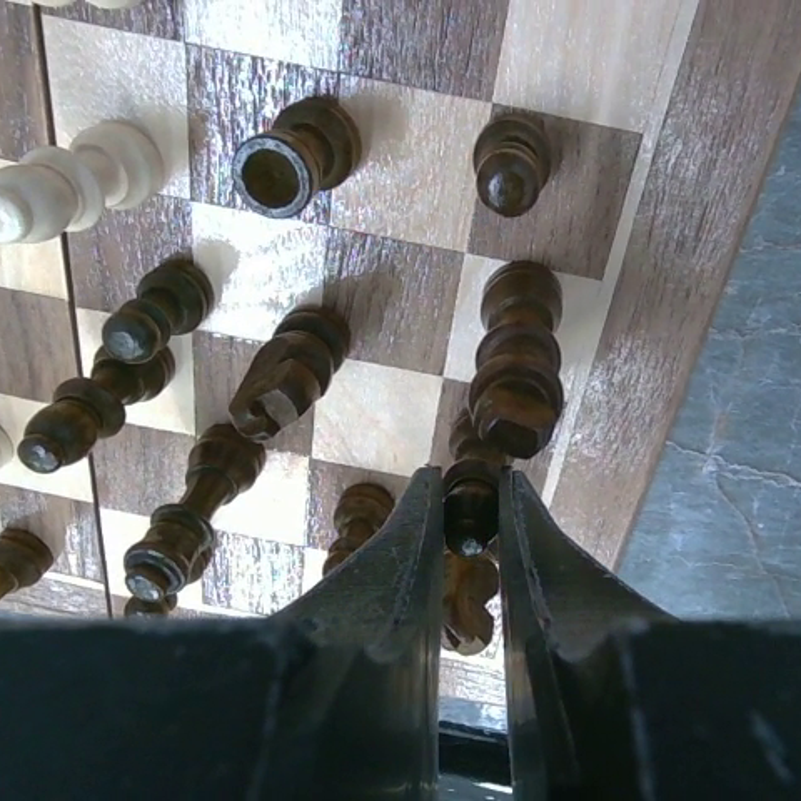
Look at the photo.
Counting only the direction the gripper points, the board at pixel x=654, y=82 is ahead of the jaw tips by 4.9 cm.
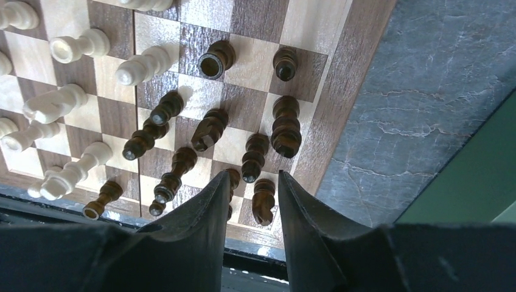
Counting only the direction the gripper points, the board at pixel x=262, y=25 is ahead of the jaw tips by 6.8 cm.
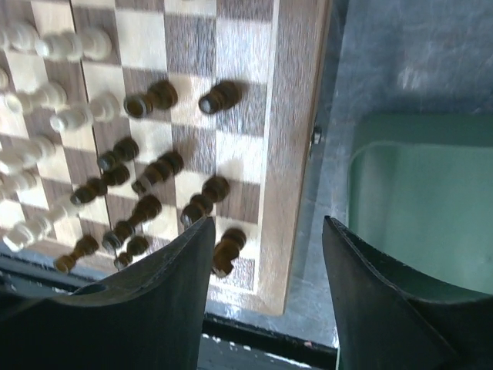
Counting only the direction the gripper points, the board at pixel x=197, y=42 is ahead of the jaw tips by 9.3 cm.
